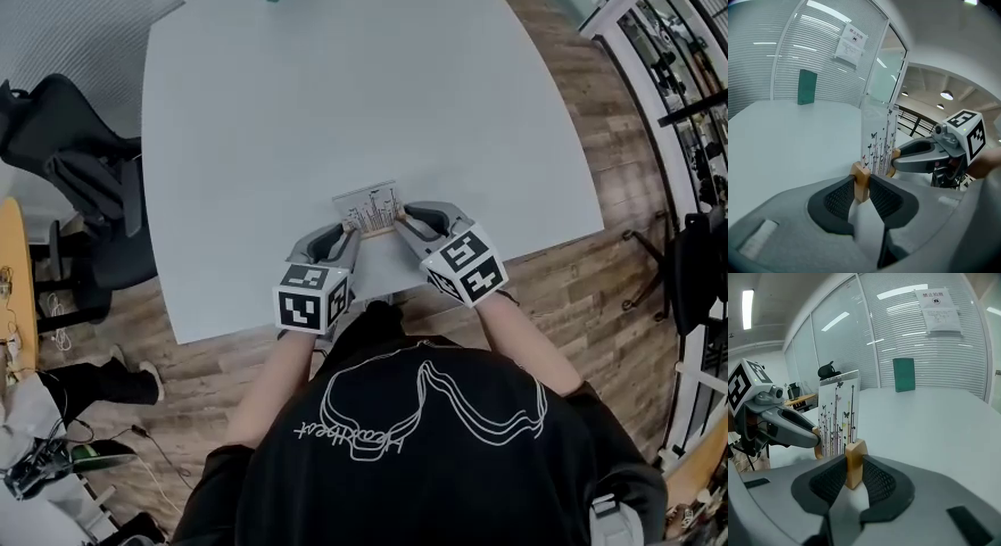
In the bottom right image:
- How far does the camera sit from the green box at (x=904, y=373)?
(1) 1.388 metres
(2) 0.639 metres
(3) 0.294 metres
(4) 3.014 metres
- 2
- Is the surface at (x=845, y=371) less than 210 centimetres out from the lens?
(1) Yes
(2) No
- 1
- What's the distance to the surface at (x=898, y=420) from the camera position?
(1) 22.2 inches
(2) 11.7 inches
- 2
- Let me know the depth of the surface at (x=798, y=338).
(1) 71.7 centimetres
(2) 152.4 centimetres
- 2
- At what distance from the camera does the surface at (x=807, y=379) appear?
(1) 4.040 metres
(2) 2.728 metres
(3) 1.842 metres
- 3
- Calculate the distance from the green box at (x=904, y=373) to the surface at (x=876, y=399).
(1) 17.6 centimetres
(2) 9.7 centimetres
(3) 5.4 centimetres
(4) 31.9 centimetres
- 4
